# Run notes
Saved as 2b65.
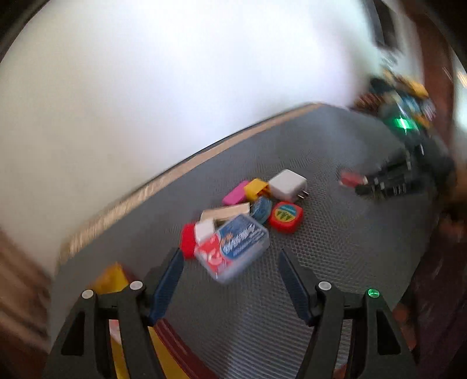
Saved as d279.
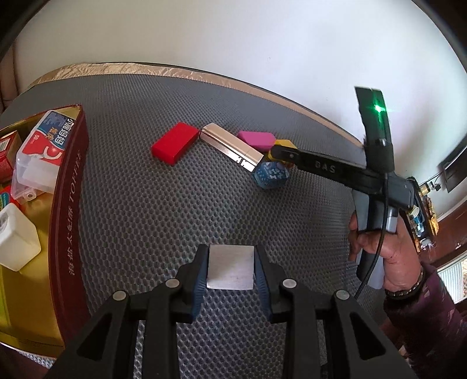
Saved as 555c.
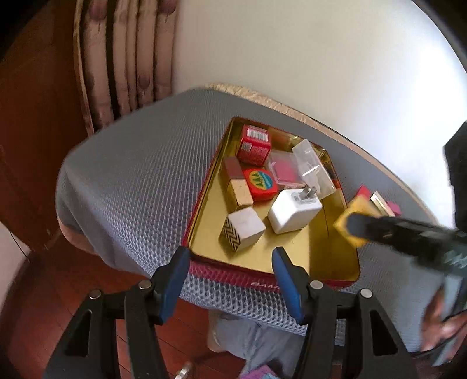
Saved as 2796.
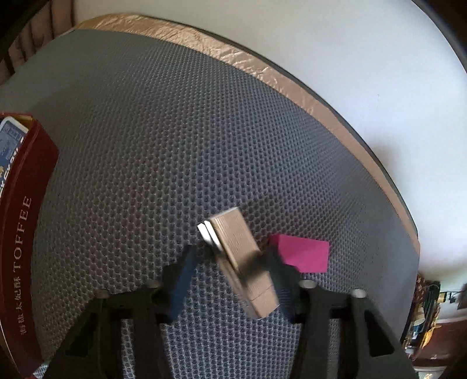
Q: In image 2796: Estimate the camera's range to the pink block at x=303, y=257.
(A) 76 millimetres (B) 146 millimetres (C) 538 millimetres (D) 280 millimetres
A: (B)
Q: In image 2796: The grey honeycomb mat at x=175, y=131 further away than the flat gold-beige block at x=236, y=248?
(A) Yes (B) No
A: (A)
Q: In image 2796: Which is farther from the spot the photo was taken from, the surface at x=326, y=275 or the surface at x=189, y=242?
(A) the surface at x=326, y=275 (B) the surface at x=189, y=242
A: (A)
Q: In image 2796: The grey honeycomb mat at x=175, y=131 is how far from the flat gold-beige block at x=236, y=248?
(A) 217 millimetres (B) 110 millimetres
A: (B)
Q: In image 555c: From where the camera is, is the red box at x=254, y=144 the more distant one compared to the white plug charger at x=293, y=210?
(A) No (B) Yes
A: (B)
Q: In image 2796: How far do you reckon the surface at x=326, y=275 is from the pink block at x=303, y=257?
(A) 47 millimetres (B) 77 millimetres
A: (A)
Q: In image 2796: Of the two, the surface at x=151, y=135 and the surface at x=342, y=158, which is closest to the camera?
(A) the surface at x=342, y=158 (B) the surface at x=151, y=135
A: (B)
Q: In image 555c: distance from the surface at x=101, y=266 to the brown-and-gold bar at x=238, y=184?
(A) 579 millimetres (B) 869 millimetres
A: (B)
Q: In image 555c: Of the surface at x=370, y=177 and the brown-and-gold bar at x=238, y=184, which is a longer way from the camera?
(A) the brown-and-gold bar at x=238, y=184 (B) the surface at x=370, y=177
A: (B)
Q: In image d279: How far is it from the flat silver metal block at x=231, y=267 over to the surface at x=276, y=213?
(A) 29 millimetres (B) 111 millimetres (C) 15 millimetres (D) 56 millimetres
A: (B)
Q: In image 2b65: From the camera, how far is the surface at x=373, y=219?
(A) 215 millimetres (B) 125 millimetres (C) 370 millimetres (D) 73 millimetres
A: (A)
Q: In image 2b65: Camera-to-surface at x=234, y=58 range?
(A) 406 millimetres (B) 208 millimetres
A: (A)
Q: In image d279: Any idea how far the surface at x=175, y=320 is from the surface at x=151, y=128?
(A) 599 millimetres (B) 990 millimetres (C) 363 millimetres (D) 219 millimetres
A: (D)
